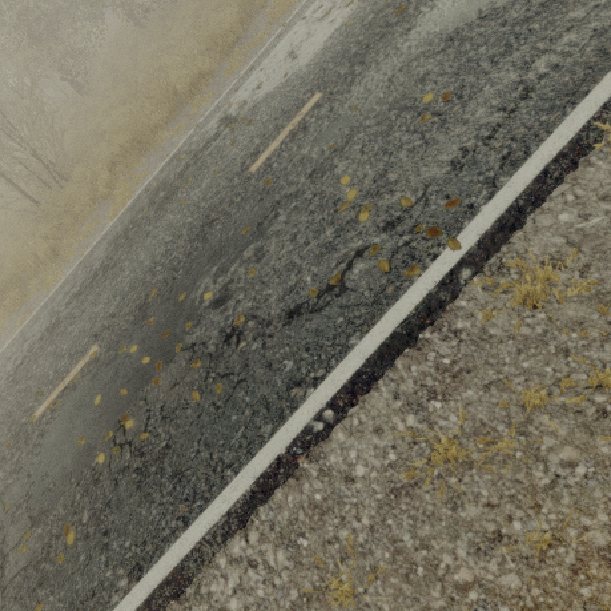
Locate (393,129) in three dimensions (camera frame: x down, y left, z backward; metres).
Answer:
(-1.96, -0.96, -5.22)

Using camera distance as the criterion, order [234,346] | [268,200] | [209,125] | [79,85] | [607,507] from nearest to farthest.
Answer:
[607,507]
[234,346]
[268,200]
[209,125]
[79,85]

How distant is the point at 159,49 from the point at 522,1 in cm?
1302

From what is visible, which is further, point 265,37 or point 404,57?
point 265,37

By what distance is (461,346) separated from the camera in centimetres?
351

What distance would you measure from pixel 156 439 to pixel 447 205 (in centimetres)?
375

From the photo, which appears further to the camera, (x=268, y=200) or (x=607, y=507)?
(x=268, y=200)

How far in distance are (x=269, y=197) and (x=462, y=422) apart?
12.6 feet

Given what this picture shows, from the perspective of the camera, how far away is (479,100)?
15.6ft

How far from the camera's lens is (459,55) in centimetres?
534

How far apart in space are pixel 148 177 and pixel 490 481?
926 cm

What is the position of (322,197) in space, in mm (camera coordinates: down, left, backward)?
(-1235, -172, -5203)

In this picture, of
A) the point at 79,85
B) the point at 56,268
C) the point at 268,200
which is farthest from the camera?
the point at 79,85

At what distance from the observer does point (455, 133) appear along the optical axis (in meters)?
4.67

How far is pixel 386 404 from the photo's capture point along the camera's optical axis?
11.5ft

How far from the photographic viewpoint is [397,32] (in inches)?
251

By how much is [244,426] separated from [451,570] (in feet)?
6.69

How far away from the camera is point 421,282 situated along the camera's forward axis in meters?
3.89

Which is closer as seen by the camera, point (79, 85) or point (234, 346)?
point (234, 346)

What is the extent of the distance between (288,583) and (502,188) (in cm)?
374

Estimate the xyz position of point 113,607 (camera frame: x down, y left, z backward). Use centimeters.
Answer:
(280, 177, -350)

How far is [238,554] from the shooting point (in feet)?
11.0

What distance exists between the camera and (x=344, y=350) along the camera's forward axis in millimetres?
3876
